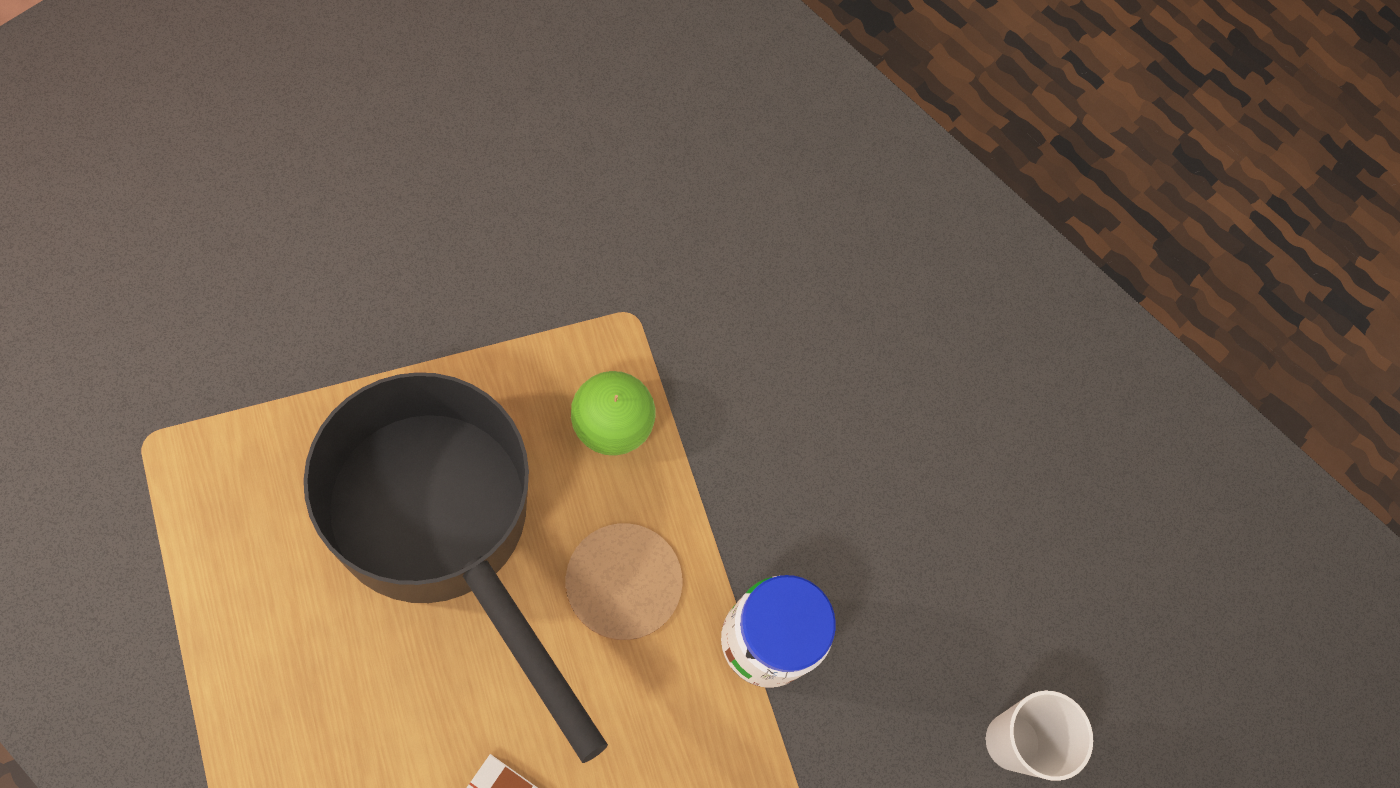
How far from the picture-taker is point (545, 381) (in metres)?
1.061

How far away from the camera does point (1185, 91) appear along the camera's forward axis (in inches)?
83.92

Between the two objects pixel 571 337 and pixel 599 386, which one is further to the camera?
pixel 571 337

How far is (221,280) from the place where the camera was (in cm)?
105.6

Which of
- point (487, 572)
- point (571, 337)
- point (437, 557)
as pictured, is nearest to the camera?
point (487, 572)

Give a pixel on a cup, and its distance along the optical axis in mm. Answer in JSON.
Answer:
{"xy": [1042, 737], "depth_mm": 1000}

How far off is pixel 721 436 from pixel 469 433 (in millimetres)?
221

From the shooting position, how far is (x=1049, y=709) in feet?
3.186

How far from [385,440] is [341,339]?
0.104m

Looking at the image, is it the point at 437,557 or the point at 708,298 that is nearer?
the point at 437,557

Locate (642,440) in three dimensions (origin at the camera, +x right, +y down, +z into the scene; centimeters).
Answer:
(-4.9, 3.9, 101.3)

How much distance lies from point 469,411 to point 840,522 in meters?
0.336

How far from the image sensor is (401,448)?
3.347ft

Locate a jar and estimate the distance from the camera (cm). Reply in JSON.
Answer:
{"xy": [778, 631], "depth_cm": 91.2}

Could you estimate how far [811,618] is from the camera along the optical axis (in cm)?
91.9

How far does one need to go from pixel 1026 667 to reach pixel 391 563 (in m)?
0.547

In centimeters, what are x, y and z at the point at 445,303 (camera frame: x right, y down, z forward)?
(-22.9, -8.1, 107.5)

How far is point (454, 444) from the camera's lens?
102.7 cm

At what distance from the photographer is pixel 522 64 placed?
1.169m
